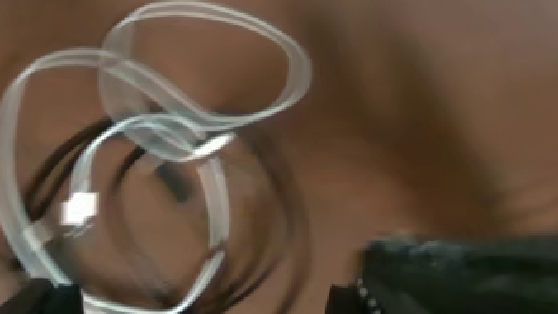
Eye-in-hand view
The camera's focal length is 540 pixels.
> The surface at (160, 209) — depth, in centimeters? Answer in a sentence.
The surface at (160, 209) appears at a camera distance of 33.8 cm.
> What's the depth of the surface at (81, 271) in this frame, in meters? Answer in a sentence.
The camera is separated from the surface at (81, 271) by 0.303 m.
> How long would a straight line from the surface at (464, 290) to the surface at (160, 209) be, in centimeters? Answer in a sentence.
The direct distance between the surface at (464, 290) and the surface at (160, 209) works out to 20.5 cm.
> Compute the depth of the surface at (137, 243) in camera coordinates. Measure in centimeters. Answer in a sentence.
The surface at (137, 243) has a depth from the camera of 32.6 cm.
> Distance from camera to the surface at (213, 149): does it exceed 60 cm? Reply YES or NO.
NO.
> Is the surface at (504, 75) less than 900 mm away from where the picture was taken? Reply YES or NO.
YES.
